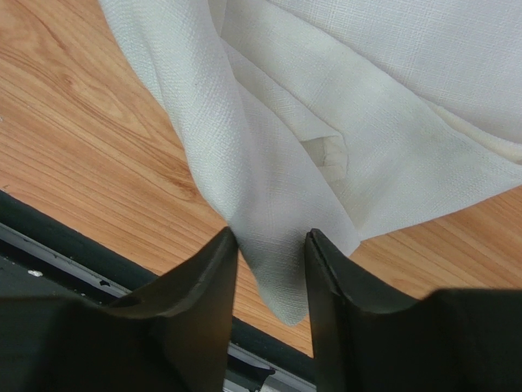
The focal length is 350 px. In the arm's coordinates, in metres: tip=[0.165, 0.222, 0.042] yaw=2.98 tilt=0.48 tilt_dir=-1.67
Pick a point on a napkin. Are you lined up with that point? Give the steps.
Napkin: pixel (385, 98)
Where the gripper would land: (269, 235)
Error right in the image ≈ 0.050 m
Error up in the image ≈ 0.053 m
Image right, in the arm's axes = (cos(yaw), sin(yaw)) = (cos(2.98), sin(2.98)) = (-0.987, 0.161)
Image up, in the arm's axes = (-sin(yaw), cos(yaw)) = (-0.161, -0.987)
Move = error right · image right + error up · image up = 0.050 · (-0.987, 0.161) + 0.053 · (-0.161, -0.987) = (-0.058, -0.044) m
Target = tip + move = (0.165, 0.222) + (-0.058, -0.044) = (0.107, 0.178) m
Length of the move = √((-0.058)² + (-0.044)²) = 0.073 m
Lined up (within 0.02 m)? 0.073 ≥ 0.02, so no
